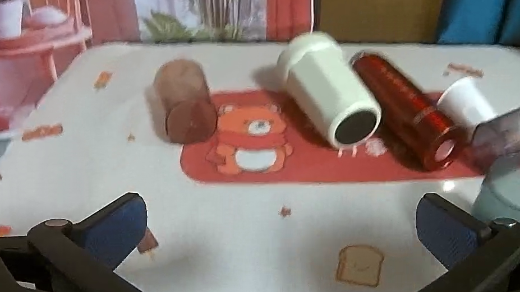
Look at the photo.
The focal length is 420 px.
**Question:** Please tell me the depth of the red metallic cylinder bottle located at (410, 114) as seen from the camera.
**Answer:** 0.46 m

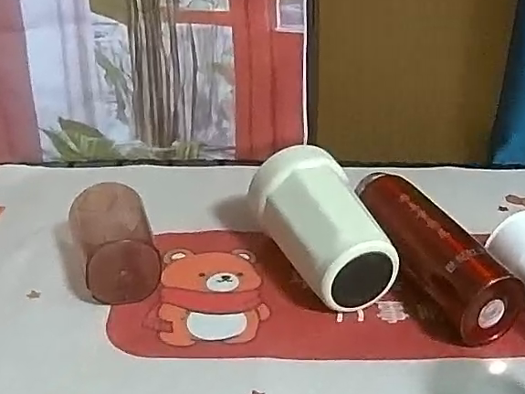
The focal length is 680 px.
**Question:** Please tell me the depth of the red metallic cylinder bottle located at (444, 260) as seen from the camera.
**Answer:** 0.50 m

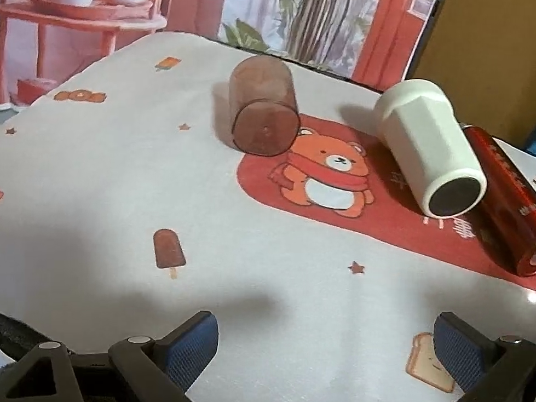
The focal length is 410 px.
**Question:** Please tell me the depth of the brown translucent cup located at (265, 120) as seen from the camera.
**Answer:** 0.36 m

